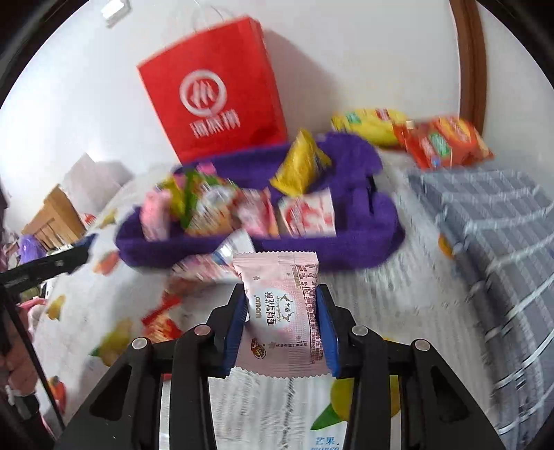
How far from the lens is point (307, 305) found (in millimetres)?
104

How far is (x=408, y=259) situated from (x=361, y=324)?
7.5cm

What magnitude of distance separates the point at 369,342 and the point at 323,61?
471 mm

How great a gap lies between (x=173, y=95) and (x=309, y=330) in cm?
40.6

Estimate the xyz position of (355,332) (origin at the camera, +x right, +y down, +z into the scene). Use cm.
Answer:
(2.9, 3.8, 7.5)

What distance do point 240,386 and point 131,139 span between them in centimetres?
64.5

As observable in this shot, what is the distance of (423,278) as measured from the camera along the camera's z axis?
14.7cm

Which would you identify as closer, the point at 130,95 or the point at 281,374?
the point at 281,374

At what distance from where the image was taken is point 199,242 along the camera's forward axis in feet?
0.595

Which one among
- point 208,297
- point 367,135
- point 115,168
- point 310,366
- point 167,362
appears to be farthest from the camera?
point 115,168

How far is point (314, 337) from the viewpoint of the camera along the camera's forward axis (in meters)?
0.097

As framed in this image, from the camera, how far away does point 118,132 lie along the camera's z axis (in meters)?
0.427

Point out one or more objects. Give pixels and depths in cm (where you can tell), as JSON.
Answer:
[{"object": "red packet", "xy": [161, 322], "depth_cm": 14.6}, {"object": "folded grey checked cloth", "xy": [484, 224]}, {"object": "pink snack packet", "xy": [280, 311], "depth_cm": 10.2}]

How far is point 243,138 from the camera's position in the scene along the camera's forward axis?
0.353m

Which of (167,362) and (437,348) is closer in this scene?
(167,362)

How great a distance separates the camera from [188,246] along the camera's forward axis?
0.611 ft

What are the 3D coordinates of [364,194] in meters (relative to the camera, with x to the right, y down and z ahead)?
(0.077, -0.038, 0.185)

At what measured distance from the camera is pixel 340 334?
0.075 metres
